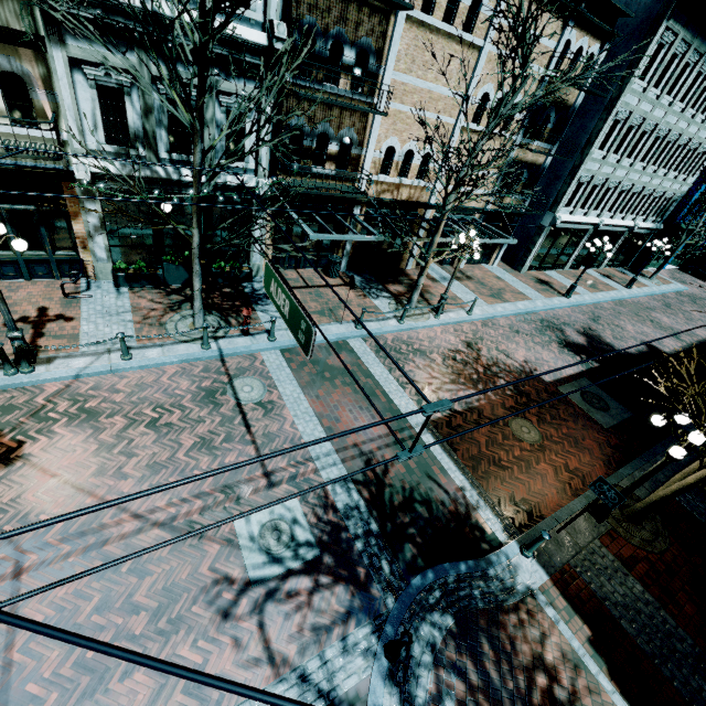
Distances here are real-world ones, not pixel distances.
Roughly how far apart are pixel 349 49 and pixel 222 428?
1220 cm

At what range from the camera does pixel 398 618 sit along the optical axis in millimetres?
6309

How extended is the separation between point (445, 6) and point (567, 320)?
1453 cm

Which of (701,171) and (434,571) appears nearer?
(434,571)

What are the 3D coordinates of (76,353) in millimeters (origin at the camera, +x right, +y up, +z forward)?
(-7168, -14, 9156)

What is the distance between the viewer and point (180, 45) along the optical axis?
9.17 meters

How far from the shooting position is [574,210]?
20.8 metres

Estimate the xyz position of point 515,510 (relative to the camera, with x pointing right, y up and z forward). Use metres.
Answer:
(4.02, -3.88, 8.71)

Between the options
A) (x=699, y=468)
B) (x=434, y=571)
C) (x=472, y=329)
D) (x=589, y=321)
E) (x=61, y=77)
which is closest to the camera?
(x=434, y=571)

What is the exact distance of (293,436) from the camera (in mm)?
8891

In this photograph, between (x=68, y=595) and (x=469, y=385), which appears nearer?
(x=68, y=595)

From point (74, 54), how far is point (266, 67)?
463 cm

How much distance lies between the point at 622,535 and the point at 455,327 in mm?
8902

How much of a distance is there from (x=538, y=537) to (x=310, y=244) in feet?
42.9

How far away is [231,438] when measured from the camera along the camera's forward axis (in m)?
8.43

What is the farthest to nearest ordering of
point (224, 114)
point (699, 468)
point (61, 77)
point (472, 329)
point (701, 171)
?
point (701, 171) > point (472, 329) > point (224, 114) > point (61, 77) > point (699, 468)

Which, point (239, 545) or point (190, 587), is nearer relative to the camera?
point (190, 587)

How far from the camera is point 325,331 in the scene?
492 inches

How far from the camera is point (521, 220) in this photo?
2194 cm

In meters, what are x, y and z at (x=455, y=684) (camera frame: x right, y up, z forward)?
(1.68, -5.45, 5.80)

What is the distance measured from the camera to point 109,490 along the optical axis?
691 cm

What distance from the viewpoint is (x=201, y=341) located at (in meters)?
10.6

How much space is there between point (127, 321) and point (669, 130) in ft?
97.0
